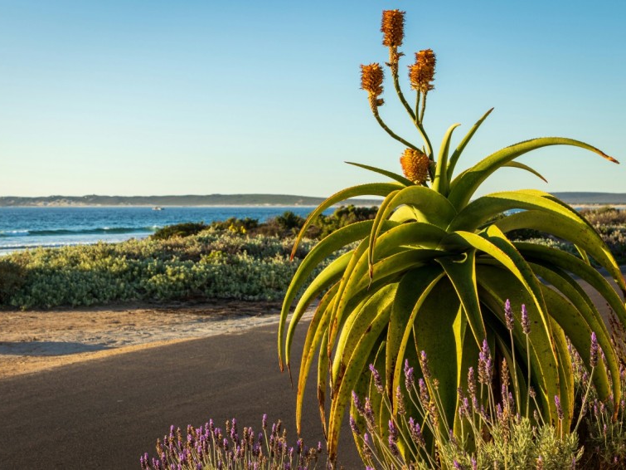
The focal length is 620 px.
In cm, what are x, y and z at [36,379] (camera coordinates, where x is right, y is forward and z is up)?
(-263, 581, -137)

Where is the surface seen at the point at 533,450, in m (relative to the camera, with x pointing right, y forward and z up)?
(0.76, 2.14, -0.74)

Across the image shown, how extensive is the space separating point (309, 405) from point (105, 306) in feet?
24.9

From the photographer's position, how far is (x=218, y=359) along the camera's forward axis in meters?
6.45

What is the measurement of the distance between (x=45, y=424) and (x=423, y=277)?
3312 millimetres

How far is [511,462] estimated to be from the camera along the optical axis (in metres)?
2.09

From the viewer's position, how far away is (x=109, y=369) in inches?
242

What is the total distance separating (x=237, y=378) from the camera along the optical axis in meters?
5.69

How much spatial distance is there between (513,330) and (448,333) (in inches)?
10.7

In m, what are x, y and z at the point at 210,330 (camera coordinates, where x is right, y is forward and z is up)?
(-1.46, 8.76, -1.36)

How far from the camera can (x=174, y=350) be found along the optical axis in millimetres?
7027

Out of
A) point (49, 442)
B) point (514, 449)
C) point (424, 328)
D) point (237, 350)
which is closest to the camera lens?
point (514, 449)

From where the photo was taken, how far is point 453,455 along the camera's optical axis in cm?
218

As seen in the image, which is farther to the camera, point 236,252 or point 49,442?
point 236,252

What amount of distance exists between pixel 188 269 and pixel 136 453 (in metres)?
9.36

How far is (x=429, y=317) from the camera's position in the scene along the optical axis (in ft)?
8.39

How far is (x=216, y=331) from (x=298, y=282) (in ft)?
20.2

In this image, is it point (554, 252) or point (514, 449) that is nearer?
point (514, 449)

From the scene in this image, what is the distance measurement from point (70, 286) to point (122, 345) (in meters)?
4.72

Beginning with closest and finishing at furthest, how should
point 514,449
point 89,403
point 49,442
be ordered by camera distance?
point 514,449, point 49,442, point 89,403

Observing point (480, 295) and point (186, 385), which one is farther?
point (186, 385)

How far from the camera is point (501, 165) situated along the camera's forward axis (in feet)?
8.83

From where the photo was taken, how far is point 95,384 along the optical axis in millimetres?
5594
